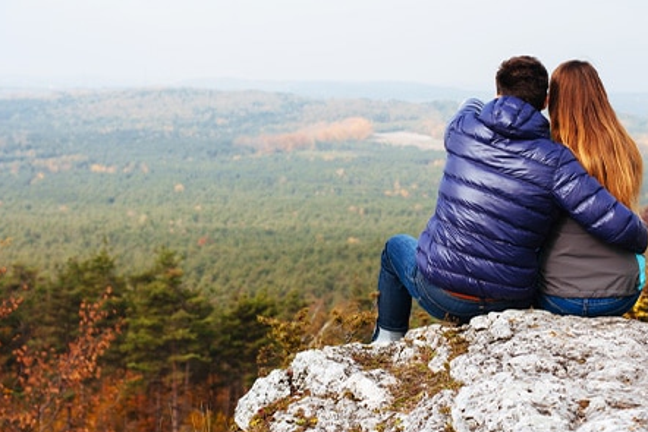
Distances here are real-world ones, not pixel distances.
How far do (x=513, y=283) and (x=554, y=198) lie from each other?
61 centimetres

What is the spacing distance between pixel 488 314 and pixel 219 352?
19604 millimetres

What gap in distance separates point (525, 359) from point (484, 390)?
0.37 m

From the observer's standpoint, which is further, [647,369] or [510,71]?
[510,71]

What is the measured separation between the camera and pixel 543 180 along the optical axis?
3.29 meters

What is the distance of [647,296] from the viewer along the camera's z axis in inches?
201

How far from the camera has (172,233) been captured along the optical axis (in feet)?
256

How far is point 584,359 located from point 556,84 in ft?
5.45

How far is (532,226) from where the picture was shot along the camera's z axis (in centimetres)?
341

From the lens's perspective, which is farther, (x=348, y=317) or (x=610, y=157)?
(x=348, y=317)

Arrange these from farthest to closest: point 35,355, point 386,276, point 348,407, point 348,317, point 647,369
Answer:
point 35,355, point 348,317, point 386,276, point 348,407, point 647,369

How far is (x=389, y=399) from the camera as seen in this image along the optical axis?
11.1ft

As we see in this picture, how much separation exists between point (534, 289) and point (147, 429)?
23.5 m

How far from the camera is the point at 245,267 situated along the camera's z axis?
51209mm

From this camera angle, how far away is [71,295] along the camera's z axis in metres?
23.0

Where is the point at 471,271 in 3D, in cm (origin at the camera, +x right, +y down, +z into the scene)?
(92, 35, 358)

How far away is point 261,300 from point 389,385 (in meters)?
18.0

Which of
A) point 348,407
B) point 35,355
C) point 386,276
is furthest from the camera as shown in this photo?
point 35,355

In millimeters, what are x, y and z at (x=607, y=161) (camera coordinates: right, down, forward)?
(1713, -327, 3420)

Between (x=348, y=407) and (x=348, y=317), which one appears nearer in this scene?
(x=348, y=407)

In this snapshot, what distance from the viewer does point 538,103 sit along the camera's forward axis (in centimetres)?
351

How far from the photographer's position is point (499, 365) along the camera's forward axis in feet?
10.4

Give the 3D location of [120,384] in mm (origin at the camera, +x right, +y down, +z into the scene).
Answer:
(-7296, 6076, 21388)
